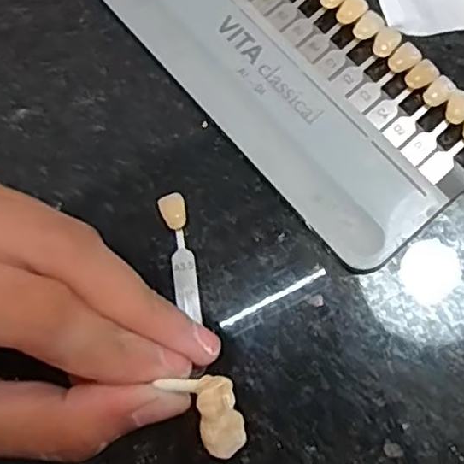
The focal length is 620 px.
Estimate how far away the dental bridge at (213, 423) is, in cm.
14.5
